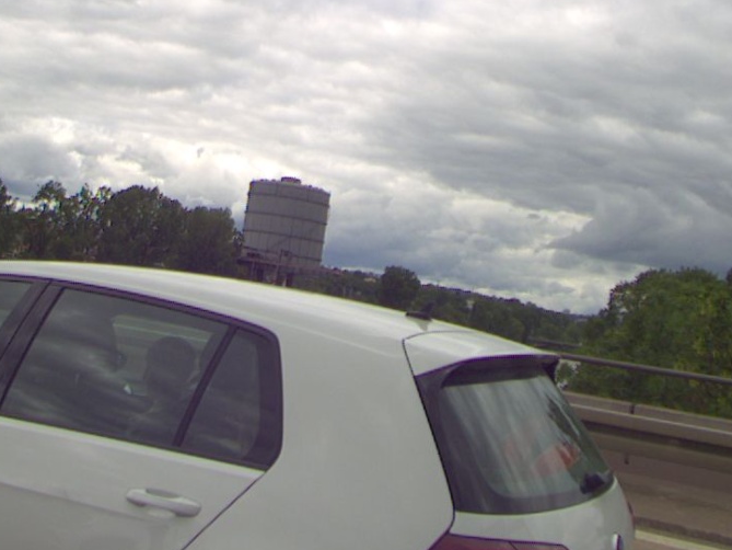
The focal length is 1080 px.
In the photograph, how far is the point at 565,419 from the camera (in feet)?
8.49

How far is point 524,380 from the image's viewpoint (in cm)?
266

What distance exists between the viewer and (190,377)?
2882 millimetres

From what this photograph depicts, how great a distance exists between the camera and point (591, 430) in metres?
2.56

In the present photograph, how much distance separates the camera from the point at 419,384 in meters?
2.69

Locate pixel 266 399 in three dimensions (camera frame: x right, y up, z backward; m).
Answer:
(-0.30, -0.35, -3.13)

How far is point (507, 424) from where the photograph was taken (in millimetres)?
2593

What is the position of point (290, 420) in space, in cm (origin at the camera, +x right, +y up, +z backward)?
(-28, -49, -381)

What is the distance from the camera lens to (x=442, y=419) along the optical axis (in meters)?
2.74

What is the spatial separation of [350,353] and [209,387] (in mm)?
405

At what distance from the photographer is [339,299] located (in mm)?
3097

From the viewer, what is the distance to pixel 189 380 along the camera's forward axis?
2888mm

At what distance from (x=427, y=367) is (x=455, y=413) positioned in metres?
0.13

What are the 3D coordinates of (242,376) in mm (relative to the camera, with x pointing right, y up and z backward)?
(-358, -275, -3043)

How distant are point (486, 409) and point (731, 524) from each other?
681 cm

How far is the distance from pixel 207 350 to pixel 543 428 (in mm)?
924

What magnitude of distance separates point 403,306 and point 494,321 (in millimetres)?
322
